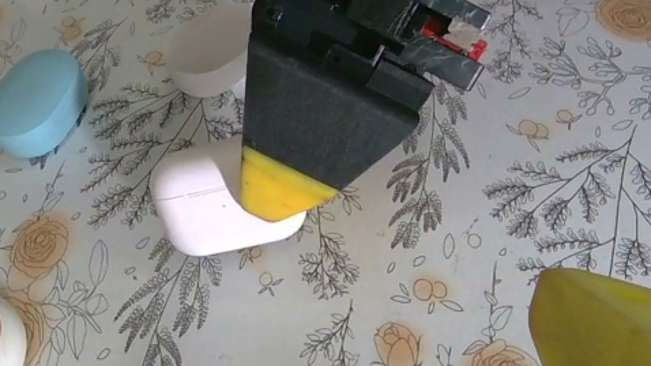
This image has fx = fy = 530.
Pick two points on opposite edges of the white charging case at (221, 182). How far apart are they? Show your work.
Physical span ≈ 4.4 cm
Edges: (211, 143), (239, 247)
Span in pixels = √((239 - 211)² + (247 - 143)²) = 108 px
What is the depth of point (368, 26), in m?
0.142
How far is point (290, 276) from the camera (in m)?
0.223
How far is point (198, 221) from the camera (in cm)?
20.2
